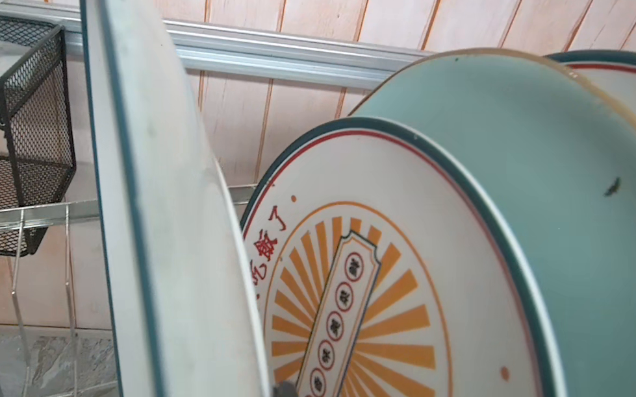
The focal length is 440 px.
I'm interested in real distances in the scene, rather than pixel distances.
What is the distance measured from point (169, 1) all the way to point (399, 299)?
0.320 meters

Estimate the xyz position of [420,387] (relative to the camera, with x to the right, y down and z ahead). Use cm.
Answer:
(3.2, 5.8, 15.7)

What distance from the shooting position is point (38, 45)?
0.879 ft

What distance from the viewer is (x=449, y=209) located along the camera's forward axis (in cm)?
14.6

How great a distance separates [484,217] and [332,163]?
3.12 inches

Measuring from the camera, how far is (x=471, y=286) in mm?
140

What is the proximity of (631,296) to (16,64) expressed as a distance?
0.998 ft

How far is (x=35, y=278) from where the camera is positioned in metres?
0.499

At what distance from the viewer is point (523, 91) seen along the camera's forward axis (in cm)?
15.6

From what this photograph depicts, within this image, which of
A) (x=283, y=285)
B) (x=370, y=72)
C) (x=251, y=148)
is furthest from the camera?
(x=251, y=148)

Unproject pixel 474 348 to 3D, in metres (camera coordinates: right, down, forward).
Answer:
(0.044, 0.040, 0.140)

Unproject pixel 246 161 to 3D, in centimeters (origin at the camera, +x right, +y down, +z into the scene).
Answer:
(-8.2, -3.8, 46.6)

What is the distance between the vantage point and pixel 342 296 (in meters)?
0.192

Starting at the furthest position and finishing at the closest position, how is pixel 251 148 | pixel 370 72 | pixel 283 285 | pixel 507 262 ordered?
1. pixel 251 148
2. pixel 370 72
3. pixel 283 285
4. pixel 507 262

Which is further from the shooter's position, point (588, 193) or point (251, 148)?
point (251, 148)

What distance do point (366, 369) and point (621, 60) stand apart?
0.518 feet

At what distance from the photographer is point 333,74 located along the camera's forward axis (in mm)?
393

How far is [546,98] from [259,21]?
295mm

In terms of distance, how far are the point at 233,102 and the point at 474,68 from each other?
0.295 m

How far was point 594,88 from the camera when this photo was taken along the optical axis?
5.43 inches

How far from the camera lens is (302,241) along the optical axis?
0.220m

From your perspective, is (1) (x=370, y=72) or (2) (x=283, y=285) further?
(1) (x=370, y=72)
